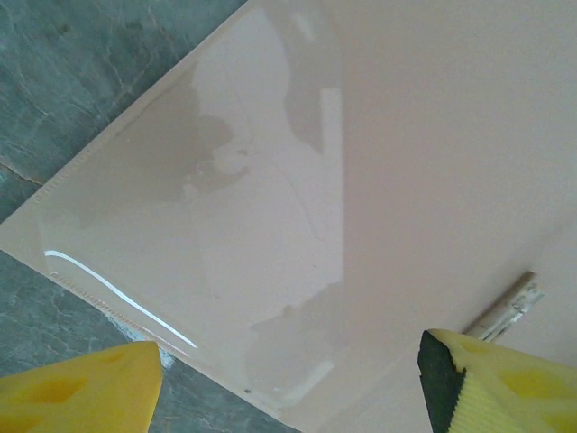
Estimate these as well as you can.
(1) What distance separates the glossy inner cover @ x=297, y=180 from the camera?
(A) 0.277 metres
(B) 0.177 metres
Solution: B
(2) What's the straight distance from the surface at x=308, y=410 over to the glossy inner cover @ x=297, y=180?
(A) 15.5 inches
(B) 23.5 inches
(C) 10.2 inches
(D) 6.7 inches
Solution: D
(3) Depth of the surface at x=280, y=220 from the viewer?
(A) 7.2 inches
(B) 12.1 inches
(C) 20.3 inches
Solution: A
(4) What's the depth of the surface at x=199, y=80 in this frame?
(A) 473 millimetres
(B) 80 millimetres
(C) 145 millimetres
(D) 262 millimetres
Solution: C
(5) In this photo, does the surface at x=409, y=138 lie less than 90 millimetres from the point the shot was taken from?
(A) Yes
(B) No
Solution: B
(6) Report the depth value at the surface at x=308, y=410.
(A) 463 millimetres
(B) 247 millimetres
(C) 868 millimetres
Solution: B
